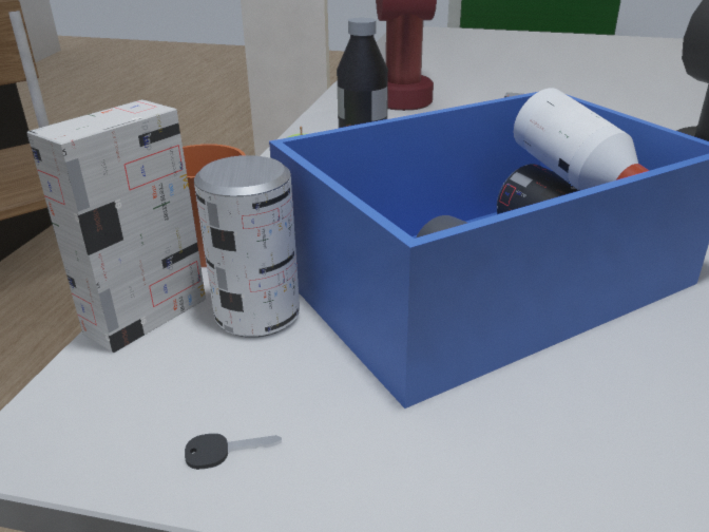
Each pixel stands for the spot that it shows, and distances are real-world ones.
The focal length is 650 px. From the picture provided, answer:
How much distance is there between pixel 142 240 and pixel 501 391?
0.890 ft

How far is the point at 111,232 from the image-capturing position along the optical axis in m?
0.445

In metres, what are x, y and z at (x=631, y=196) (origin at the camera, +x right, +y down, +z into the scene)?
(0.192, -0.048, 0.444)

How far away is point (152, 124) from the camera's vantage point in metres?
0.445

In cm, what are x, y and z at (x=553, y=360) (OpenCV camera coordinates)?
(14.3, 6.8, 46.2)

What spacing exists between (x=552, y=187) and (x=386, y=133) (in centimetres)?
15.2

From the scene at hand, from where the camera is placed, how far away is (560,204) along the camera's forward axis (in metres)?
0.410

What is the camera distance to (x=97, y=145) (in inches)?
16.41

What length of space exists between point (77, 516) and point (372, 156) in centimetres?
34.6

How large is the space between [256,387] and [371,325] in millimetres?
89

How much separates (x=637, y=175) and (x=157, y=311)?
36.4cm

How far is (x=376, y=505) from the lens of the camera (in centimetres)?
35.8

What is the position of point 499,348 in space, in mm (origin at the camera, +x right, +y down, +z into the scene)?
(100, 57, 445)

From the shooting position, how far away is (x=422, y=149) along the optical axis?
22.88 inches

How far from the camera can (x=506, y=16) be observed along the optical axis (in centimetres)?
218.6

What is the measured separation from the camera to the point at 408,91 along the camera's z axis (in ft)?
3.140

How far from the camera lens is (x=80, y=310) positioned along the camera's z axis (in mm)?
481

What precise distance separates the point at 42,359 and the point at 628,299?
1.697 metres
